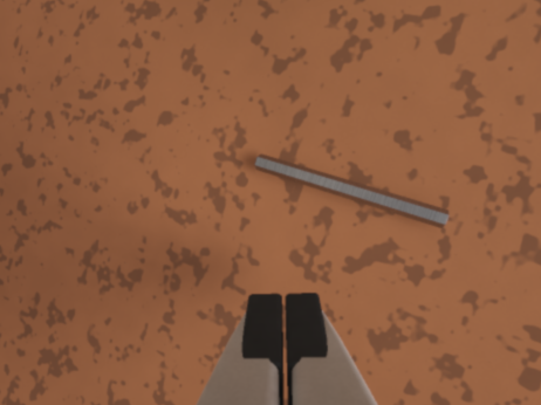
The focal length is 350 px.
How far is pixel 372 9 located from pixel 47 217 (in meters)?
0.15

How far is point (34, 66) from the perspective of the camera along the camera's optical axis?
0.499 ft

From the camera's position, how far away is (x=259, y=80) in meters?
0.12

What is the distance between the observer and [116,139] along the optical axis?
5.43 inches

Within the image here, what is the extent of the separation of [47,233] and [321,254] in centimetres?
11.5

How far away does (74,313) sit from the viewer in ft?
0.47

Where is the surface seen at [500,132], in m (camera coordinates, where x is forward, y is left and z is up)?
(0.096, -0.064, 0.019)

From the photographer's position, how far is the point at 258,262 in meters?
0.12

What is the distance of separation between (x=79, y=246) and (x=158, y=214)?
0.129ft

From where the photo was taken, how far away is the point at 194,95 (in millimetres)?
127

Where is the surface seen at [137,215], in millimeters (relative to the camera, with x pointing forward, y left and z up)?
(134, 50, -5)

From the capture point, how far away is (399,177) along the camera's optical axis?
10.4 cm

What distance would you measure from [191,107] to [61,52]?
0.07 m

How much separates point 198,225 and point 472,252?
8.7 centimetres

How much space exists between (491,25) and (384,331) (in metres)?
0.09

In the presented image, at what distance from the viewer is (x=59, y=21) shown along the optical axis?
0.15m

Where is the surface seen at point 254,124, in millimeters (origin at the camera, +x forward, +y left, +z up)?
(119, 5, 26)

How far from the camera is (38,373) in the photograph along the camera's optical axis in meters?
0.15
